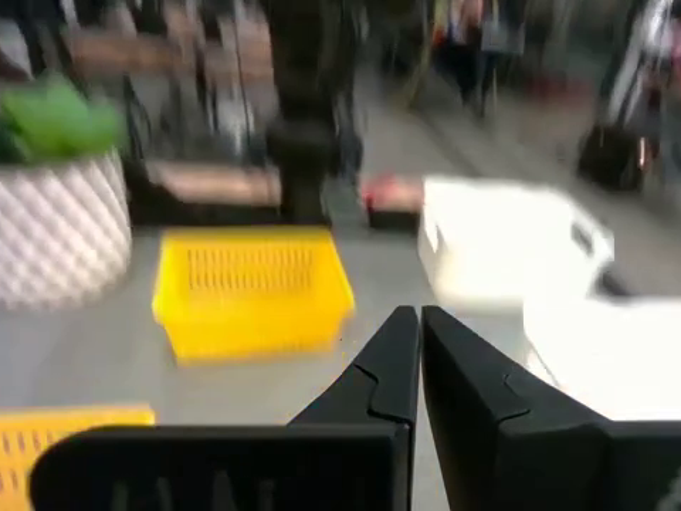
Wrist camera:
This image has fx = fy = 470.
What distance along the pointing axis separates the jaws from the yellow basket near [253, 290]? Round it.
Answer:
The yellow basket near [253, 290] is 0.31 m ahead.
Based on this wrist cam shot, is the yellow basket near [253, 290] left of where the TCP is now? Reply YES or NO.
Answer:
YES
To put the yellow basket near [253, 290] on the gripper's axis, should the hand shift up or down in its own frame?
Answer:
It's down in the gripper's frame.
